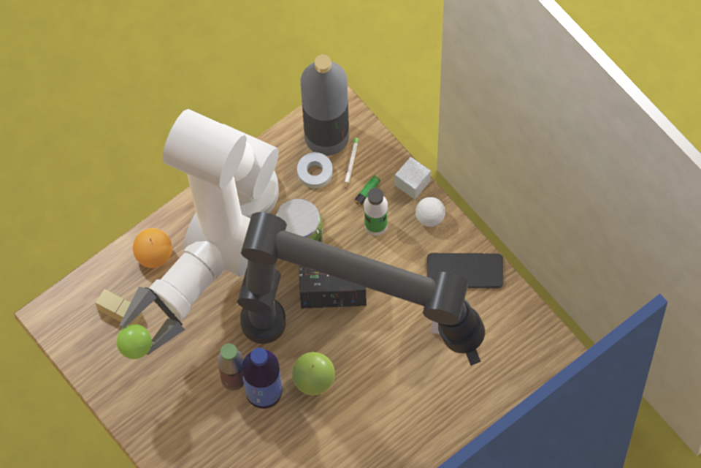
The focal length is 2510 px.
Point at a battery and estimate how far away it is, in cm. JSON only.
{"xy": [366, 189], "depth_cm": 483.1}
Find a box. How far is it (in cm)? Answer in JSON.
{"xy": [328, 291], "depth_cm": 468.1}
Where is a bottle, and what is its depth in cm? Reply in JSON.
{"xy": [231, 367], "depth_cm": 459.0}
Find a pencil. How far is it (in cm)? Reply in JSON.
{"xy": [351, 161], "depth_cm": 486.7}
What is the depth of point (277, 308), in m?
4.72
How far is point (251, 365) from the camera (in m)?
4.54
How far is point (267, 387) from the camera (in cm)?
457.5
